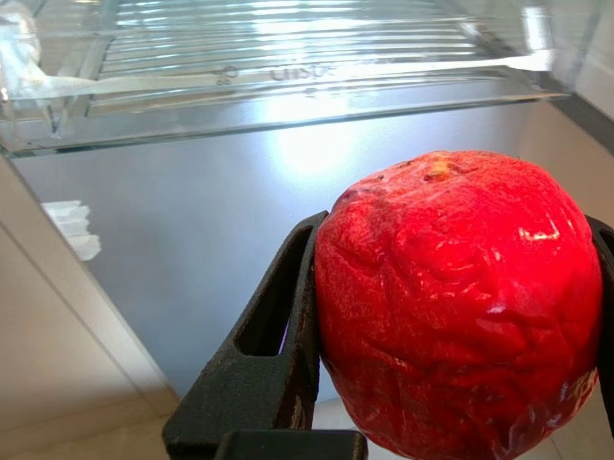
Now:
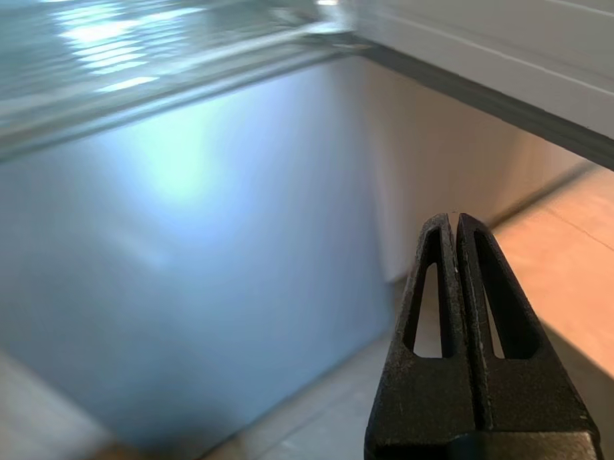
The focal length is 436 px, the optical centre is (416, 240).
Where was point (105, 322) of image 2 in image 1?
[198, 287]
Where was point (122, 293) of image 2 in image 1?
[221, 266]
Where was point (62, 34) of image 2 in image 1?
[248, 2]
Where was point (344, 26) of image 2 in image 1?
[544, 65]
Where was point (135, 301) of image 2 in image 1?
[230, 276]
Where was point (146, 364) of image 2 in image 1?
[221, 334]
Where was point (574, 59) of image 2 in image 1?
out of view
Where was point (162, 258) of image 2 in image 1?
[267, 243]
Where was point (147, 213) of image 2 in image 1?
[268, 198]
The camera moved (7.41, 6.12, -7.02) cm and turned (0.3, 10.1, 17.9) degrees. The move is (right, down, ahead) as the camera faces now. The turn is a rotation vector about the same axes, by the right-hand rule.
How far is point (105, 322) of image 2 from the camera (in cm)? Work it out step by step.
Match in image 1: (198, 287)
Lens distortion: small
Without the rotation = (198, 287) rotated by (-0.3, -10.1, -17.9) degrees = (122, 379)
Parallax in y = 379 - 322 = 57 px
Pixels from centre = 379 - 240 = 139 px
Depth = (focal length · move down - pixels from centre · move ahead) / parallax = (436 · 6.12 - 139 · (-7.02)) / 57 = (2668.32 - (-975.78)) / 57 = 3644.1 / 57 = 63.9 cm
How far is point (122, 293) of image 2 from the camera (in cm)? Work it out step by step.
Match in image 1: (221, 266)
Lens distortion: small
Without the rotation = (221, 266) rotated by (-0.3, -10.1, -17.9) degrees = (141, 348)
Parallax in y = 348 - 293 = 55 px
Pixels from centre = 348 - 240 = 108 px
Depth = (focal length · move down - pixels from centre · move ahead) / parallax = (436 · 6.12 - 108 · (-7.02)) / 55 = (2668.32 - (-758.16)) / 55 = 3426.48 / 55 = 62.3 cm
